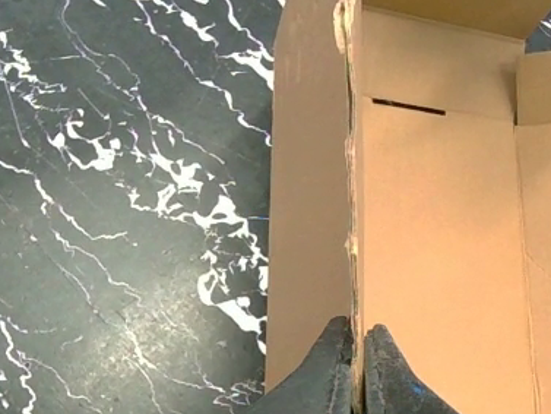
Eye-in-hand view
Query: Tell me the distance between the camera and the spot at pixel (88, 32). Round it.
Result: approximately 46 cm
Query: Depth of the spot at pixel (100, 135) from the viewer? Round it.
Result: approximately 44 cm
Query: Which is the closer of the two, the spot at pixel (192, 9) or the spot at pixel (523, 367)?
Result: the spot at pixel (523, 367)
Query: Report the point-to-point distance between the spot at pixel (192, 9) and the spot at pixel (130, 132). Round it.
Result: approximately 11 cm
